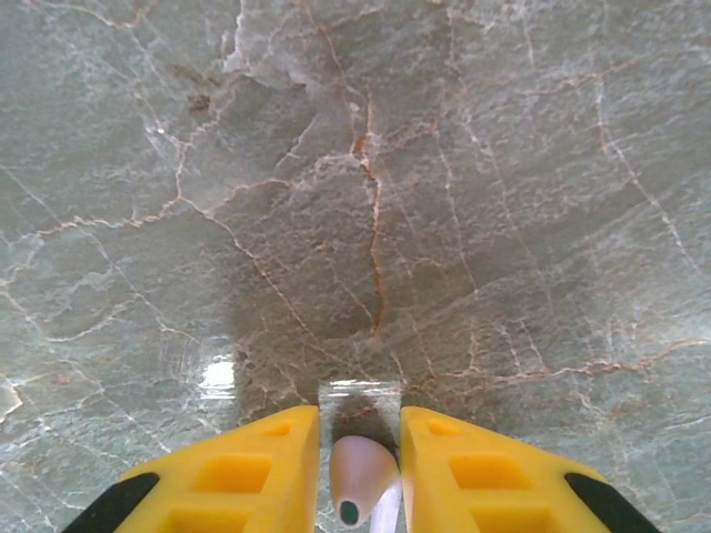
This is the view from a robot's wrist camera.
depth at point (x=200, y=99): 69 millimetres.
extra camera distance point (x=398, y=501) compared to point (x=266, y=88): 28 millimetres.
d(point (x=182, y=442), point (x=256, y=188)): 60 millimetres.
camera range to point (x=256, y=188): 74 millimetres.
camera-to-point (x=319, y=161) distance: 73 millimetres.
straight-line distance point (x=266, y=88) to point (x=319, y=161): 14 millimetres.
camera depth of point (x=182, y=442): 95 millimetres.
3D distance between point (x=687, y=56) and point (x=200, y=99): 76 millimetres.
